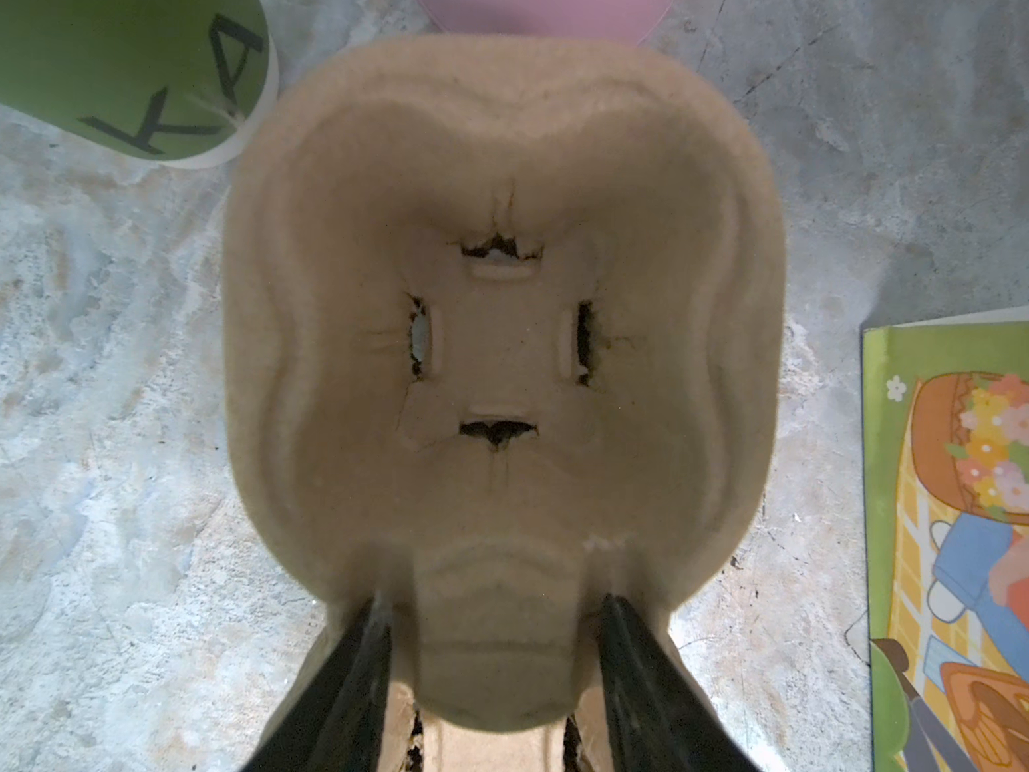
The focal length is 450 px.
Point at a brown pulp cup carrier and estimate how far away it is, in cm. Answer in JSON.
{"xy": [505, 227], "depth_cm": 10.9}
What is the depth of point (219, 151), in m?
0.143
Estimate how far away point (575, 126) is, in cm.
7.9
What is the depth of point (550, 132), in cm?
8.0
